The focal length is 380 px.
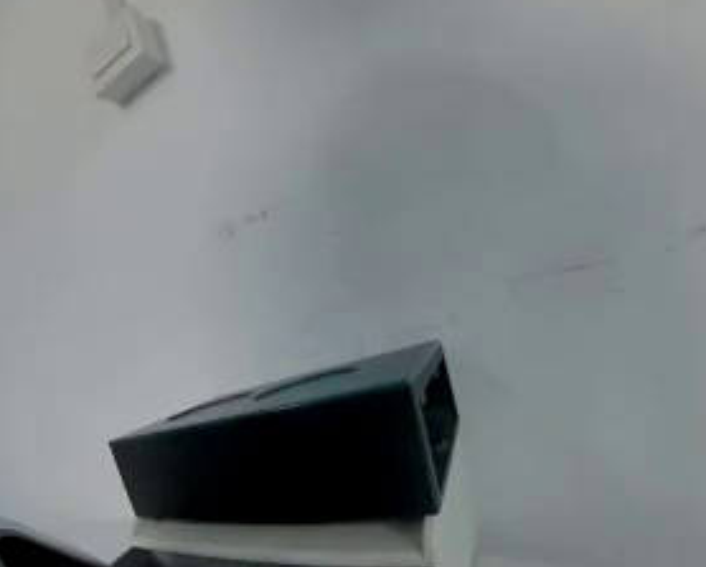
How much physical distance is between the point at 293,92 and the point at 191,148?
12.4 centimetres

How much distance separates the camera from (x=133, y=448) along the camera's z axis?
0.762ft

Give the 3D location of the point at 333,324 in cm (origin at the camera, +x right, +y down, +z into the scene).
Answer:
(-1.6, 3.6, 34.9)

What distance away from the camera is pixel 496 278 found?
0.316 meters

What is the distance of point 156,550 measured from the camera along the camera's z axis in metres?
0.221

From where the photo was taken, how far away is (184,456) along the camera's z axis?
21.8 centimetres

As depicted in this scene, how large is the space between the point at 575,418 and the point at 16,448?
0.899m

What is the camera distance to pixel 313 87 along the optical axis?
14.04 inches

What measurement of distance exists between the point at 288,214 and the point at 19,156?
52.2cm

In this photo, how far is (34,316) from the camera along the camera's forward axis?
0.481m

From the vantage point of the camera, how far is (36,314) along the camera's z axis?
0.479 m

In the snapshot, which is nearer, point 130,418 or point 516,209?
point 516,209

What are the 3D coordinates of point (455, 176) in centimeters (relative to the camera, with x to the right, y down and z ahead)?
(8.4, -8.7, 32.5)

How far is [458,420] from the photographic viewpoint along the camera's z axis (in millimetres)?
306

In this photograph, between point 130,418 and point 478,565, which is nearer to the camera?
point 478,565

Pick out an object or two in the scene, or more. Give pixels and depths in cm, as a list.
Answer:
- pale wall (519, 128): 31.2 cm
- box (300, 451): 19.2 cm

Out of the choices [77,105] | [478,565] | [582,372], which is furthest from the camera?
[77,105]

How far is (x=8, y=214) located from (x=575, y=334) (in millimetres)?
797
